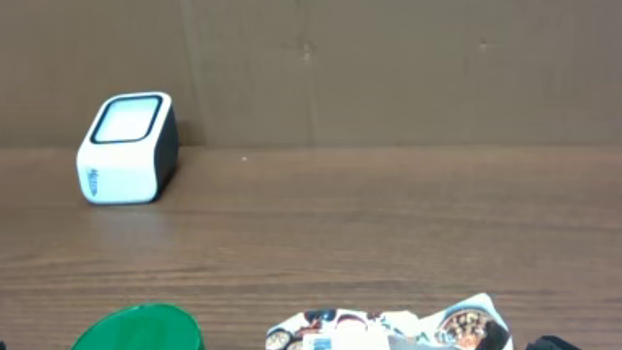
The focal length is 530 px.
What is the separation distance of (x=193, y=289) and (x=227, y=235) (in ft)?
0.26

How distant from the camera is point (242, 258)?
1.479 feet

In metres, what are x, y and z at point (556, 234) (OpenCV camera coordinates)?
(0.199, 0.048, 0.443)

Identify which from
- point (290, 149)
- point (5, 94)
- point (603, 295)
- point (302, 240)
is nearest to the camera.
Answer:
point (603, 295)

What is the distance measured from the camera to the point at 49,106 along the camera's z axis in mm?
736

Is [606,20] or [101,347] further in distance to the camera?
[606,20]

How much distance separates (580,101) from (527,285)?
10.60 inches

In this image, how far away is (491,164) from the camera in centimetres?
56.4

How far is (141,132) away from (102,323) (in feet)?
1.09

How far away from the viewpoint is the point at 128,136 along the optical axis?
560mm

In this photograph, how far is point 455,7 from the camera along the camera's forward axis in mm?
552

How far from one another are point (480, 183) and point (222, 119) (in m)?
0.33

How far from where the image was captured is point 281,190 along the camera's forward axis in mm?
561

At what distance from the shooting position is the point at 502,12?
1.786 ft

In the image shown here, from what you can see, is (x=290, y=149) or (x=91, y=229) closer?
(x=91, y=229)

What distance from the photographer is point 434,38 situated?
570mm

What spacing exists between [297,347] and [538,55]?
411mm

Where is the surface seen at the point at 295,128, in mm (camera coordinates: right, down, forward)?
(-20, -58, 657)

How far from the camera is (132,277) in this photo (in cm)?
44.0

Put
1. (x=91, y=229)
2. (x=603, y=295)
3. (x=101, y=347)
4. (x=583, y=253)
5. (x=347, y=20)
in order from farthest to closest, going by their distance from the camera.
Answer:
(x=347, y=20) → (x=91, y=229) → (x=583, y=253) → (x=603, y=295) → (x=101, y=347)

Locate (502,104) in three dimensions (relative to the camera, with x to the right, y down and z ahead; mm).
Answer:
(208, -77, 587)

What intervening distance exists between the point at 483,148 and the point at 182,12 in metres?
0.39
